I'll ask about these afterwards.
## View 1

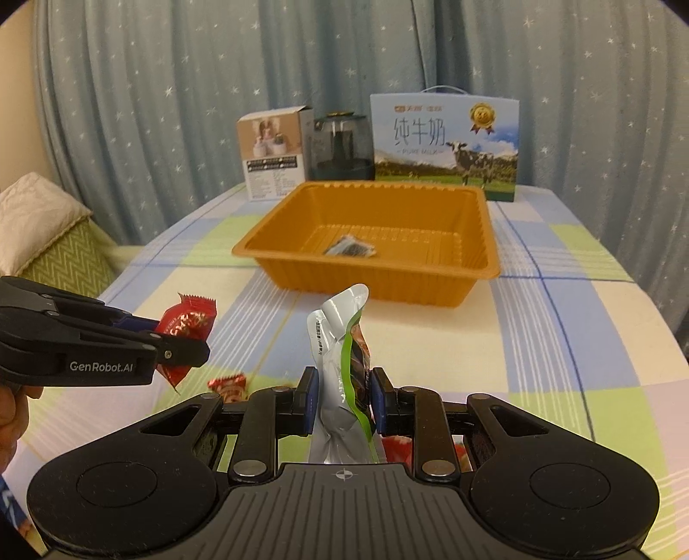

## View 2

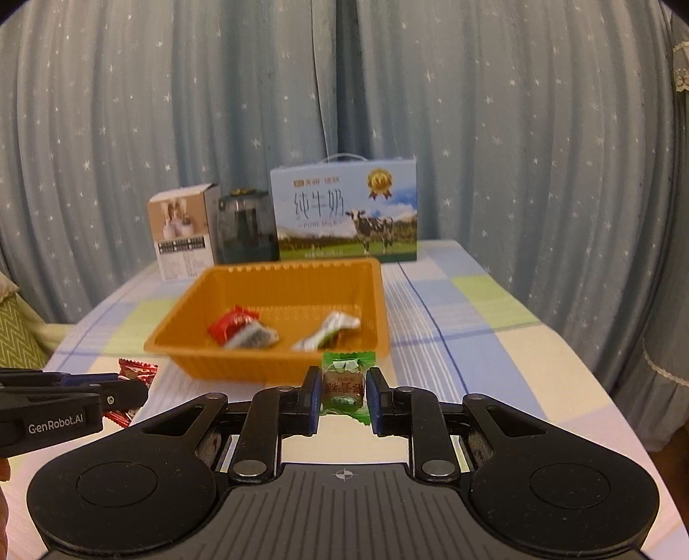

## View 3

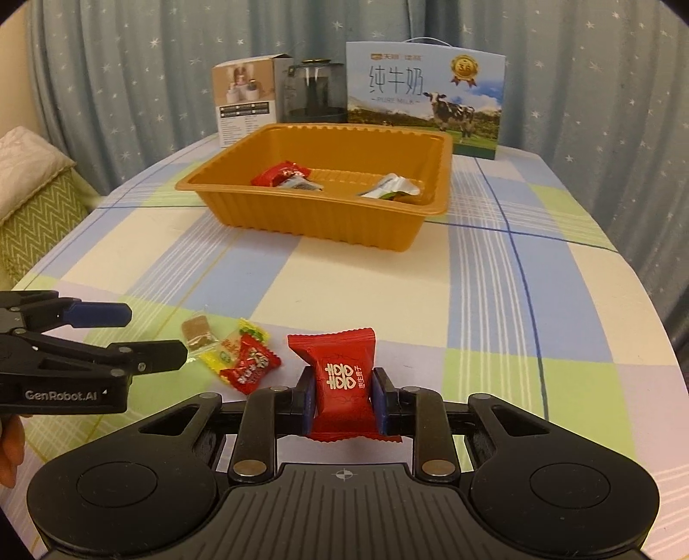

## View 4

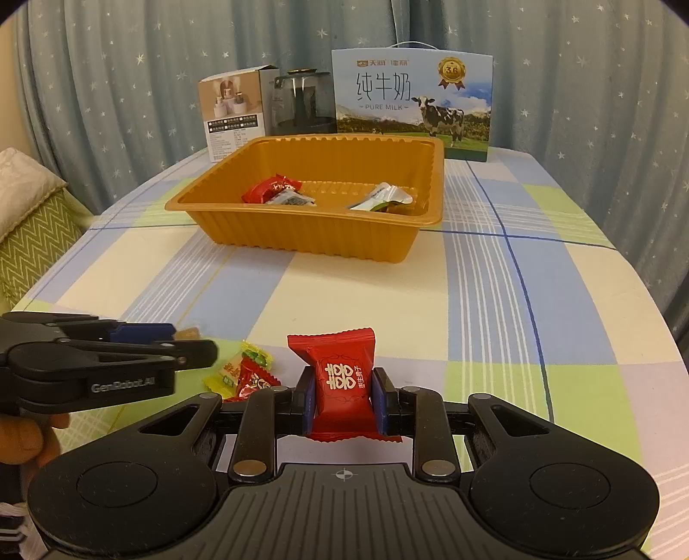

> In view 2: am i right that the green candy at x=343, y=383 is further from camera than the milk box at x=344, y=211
No.
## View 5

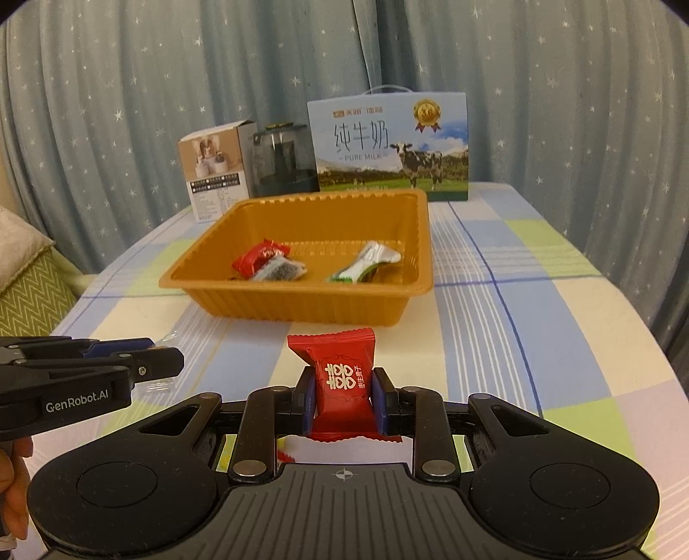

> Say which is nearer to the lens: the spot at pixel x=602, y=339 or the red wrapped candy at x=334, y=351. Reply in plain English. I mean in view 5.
Of the spot at pixel x=602, y=339 and the red wrapped candy at x=334, y=351, the one in front from the camera's view is the red wrapped candy at x=334, y=351.
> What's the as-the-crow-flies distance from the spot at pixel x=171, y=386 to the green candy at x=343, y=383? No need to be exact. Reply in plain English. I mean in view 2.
The vector from the spot at pixel x=171, y=386 to the green candy at x=343, y=383 has a length of 31 centimeters.
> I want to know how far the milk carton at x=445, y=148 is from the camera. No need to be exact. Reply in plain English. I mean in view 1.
From the lens, the milk carton at x=445, y=148 is about 52 centimeters away.
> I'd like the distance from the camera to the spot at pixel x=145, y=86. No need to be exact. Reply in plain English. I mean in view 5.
The camera is separated from the spot at pixel x=145, y=86 by 63 centimeters.
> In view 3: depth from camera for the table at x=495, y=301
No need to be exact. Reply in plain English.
Seen from the camera, the table at x=495, y=301 lies at a depth of 25 centimeters.
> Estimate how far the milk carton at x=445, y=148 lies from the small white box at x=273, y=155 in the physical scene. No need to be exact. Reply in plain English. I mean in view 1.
The straight-line distance between the small white box at x=273, y=155 and the milk carton at x=445, y=148 is 34 centimeters.
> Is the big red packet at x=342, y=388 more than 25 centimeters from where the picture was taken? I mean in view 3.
No.
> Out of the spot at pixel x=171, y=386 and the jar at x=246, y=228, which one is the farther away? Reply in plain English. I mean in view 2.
Out of the spot at pixel x=171, y=386 and the jar at x=246, y=228, the one further from the camera is the jar at x=246, y=228.
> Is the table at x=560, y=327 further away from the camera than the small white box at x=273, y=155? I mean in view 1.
No.
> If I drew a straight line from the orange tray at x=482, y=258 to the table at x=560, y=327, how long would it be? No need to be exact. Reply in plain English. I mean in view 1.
The real-world distance between the orange tray at x=482, y=258 and the table at x=560, y=327 is approximately 11 centimeters.
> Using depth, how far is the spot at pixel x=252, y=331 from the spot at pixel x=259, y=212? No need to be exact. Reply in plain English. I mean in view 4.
Going straight from the spot at pixel x=252, y=331 to the spot at pixel x=259, y=212 covers 10 centimeters.
